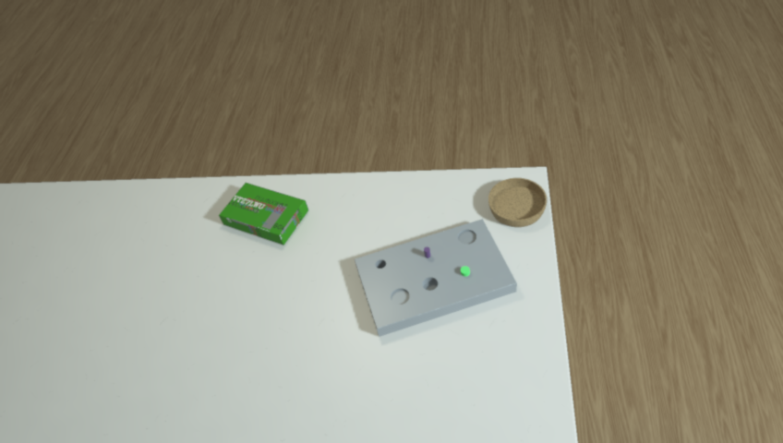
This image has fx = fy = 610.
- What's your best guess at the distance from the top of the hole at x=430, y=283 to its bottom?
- approximately 1.1 centimetres
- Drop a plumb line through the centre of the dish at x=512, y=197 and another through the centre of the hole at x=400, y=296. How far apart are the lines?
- approximately 21.3 centimetres
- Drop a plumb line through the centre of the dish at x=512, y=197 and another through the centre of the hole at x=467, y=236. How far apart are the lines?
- approximately 9.3 centimetres
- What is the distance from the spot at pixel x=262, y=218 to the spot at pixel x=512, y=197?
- approximately 34.4 centimetres
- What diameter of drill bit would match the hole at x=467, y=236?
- approximately 2.4 centimetres
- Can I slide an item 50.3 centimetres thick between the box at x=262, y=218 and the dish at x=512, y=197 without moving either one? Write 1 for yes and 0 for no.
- 0
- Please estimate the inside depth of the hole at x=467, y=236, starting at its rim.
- approximately 0.4 centimetres
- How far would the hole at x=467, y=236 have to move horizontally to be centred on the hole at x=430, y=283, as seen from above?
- approximately 8.5 centimetres
